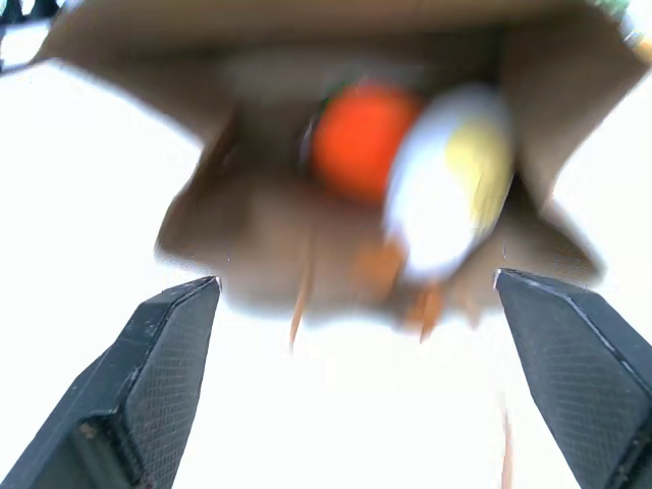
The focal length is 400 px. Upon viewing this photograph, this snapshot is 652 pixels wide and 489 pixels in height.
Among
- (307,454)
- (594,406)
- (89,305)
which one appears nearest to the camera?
(594,406)

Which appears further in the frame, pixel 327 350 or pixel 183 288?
pixel 327 350

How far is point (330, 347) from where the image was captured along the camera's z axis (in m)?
0.187

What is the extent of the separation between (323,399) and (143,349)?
0.122m

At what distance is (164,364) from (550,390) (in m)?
0.074

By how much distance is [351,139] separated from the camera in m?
0.205

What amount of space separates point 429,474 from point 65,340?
0.188m

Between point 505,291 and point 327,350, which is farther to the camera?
point 327,350

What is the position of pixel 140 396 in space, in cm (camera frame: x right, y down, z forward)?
(-2.8, 2.3, 6.1)

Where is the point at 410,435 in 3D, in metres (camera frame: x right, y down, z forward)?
(0.035, 0.075, 0.158)

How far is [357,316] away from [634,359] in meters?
0.139

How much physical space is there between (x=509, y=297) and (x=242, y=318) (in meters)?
0.137

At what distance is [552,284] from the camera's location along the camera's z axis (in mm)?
82

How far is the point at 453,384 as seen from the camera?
0.169 metres

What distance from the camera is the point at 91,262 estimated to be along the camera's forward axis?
24.5 cm

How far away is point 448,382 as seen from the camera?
17.0 cm

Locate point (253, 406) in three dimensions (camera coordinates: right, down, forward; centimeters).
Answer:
(-2.9, 7.0, 17.2)

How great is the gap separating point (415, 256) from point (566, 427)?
105 mm

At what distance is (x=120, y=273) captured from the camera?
0.772 feet

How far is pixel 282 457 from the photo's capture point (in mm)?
157

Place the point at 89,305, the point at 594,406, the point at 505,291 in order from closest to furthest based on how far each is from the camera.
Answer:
the point at 594,406, the point at 505,291, the point at 89,305

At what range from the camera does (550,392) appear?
0.260 feet

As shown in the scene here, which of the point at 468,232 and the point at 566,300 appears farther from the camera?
the point at 468,232
